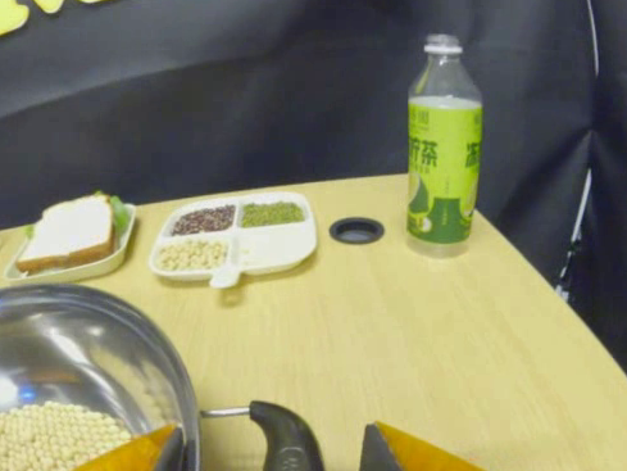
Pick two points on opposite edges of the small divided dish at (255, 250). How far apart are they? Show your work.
Actual size ≈ 16.6 cm
Opposite edges: (150, 252), (315, 229)
Apparent size = √((315 − 150)² + (252 − 229)²) = 167 px
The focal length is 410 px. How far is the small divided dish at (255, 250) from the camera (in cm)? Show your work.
Distance = focal length × actual size ÷ apparent size = 410 × 16.6 ÷ 167 = 40.8 cm
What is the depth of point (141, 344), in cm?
20.1
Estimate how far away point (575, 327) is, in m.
0.238
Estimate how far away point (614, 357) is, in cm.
56.9
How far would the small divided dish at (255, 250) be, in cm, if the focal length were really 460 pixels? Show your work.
Distance = focal length × actual size ÷ apparent size = 460 × 16.6 ÷ 167 = 45.7 cm
